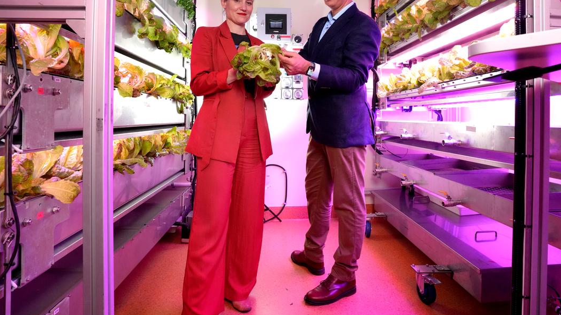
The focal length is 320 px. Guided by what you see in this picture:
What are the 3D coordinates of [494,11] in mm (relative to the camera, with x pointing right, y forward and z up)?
(1257, 1765, 856)

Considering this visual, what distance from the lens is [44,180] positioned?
1230 mm

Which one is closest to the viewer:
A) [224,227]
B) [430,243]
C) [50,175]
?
[50,175]

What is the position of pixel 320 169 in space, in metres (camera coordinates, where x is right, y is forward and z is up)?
(0.27, 2.10, -0.08)

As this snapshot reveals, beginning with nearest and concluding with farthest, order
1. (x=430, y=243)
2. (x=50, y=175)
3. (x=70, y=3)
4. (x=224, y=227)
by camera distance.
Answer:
1. (x=70, y=3)
2. (x=50, y=175)
3. (x=224, y=227)
4. (x=430, y=243)

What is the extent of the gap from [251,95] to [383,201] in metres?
2.00

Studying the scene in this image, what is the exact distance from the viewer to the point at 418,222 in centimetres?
238

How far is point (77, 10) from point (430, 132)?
7.30 feet

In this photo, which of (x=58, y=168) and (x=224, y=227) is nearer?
(x=58, y=168)

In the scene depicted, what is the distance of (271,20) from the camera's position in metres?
3.27

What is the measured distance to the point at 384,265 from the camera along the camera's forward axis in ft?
7.76

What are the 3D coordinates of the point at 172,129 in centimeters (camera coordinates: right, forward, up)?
(-94, 283, 25)

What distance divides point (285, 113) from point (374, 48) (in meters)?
1.84

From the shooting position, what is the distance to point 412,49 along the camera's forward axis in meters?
2.91

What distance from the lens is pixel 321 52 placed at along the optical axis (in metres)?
1.90

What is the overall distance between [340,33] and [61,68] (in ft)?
4.53

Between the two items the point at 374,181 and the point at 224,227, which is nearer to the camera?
the point at 224,227

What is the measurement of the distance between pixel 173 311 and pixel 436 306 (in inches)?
59.6

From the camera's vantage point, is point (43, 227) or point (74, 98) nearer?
point (43, 227)

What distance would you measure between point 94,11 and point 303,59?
920 millimetres

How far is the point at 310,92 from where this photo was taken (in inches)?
78.3

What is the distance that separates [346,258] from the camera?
1877 mm

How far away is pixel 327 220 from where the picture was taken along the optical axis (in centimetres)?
215
